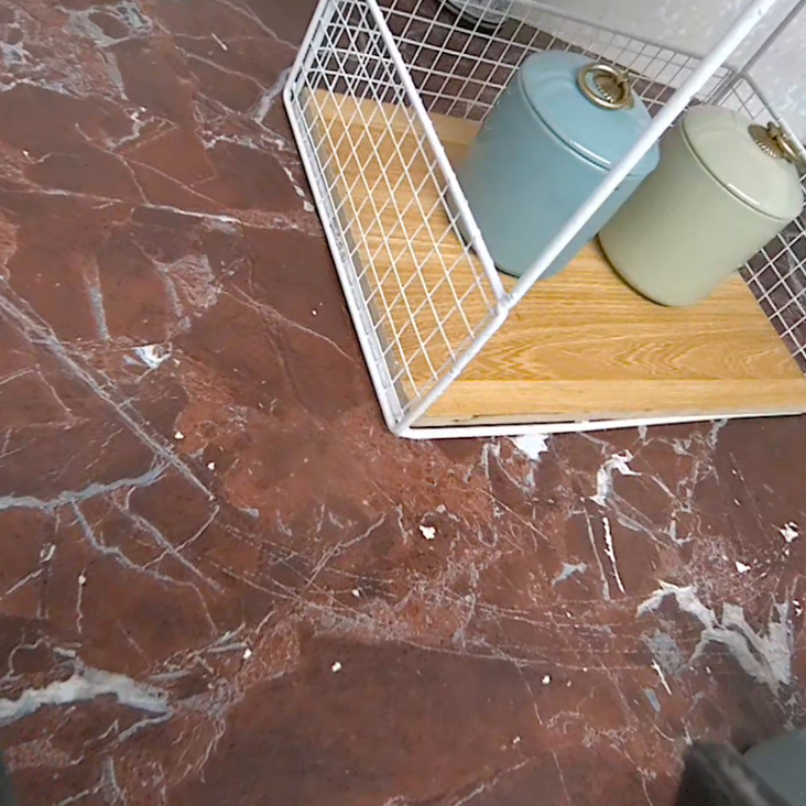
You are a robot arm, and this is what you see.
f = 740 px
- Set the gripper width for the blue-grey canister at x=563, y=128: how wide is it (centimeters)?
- It's about 5.7 centimeters across.
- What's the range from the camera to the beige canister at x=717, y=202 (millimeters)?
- The depth is 361 millimeters.
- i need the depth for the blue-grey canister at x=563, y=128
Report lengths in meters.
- 0.318 meters, roughly.
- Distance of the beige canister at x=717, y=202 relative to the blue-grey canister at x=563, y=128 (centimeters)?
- Around 10.0 centimeters, point to point.
